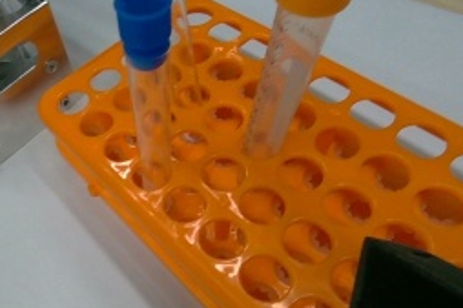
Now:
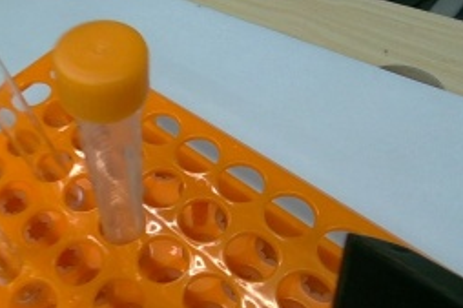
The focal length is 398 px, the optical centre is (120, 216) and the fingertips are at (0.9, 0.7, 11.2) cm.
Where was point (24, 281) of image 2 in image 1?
[173, 187]
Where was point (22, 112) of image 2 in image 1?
[184, 35]
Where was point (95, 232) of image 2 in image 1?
[236, 150]
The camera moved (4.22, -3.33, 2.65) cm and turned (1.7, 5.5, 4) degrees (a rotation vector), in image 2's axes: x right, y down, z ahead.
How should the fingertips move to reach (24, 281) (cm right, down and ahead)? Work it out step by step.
Same point in image 1: (173, 187)
Lens distortion: small
Without the rotation = (173, 187) rotated by (-1.7, -5.5, -4) degrees = (133, 197)
Disparity in x = 133 - 24 = 109 px
Pixels from centre = 133 - 120 = 13 px
Depth = (focal length · move right - pixels from centre · move ahead) / disparity = (398 · 4.22 - 13 · 2.65) / 109 = (1679.56 - 34.45) / 109 = 1645.11 / 109 = 15.1 cm
Right of the camera = (x - centre x) · depth / focal length = (24 - 120) · 15.1 / 398 = -3.6 cm
Down from the camera = (y - centre y) · depth / focal length = (281 - 216) · 15.1 / 398 = 2.5 cm
Offset = (right, down, depth) - fingertips = (-3.6, 2.5, 15.1) - (0.9, 0.7, 11.2) = (-4.5, 1.8, 3.9) cm
If I closed now, would that point be between the fingertips? no
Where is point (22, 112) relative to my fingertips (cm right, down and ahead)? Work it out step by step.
Same point in image 1: (184, 35)
Lens distortion: small
Without the rotation = (184, 35) rotated by (-1.7, -5.5, -4) degrees = (133, 48)
Disparity in x = 133 - 22 = 111 px
Pixels from centre = 133 - 120 = 13 px
Depth = (focal length · move right - pixels from centre · move ahead) / disparity = (398 · 4.22 - 13 · 2.65) / 111 = (1679.56 - 34.45) / 111 = 1645.11 / 111 = 14.8 cm
Right of the camera = (x - centre x) · depth / focal length = (22 - 120) · 14.8 / 398 = -3.6 cm
Down from the camera = (y - centre y) · depth / focal length = (112 - 216) · 14.8 / 398 = -3.9 cm
Offset = (right, down, depth) - fingertips = (-3.6, -3.9, 14.8) - (0.9, 0.7, 11.2) = (-4.5, -4.6, 3.6) cm
If I closed now, would that point be between the fingertips? no
